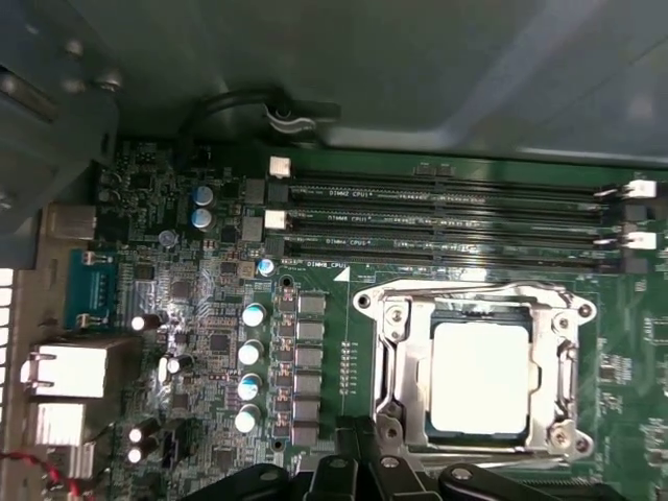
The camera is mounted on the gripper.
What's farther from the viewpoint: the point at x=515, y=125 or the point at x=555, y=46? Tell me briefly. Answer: It's the point at x=515, y=125.
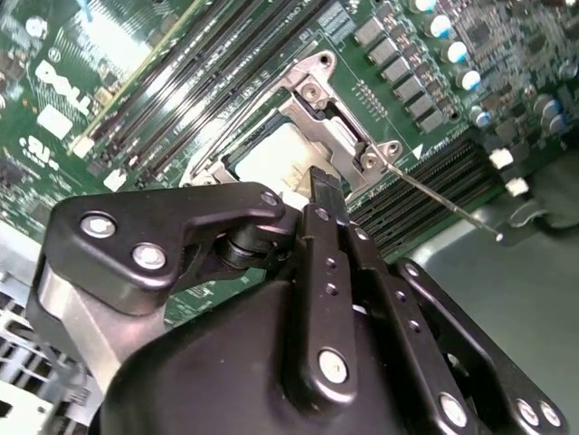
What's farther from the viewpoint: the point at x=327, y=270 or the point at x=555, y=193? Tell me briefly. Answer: It's the point at x=555, y=193.
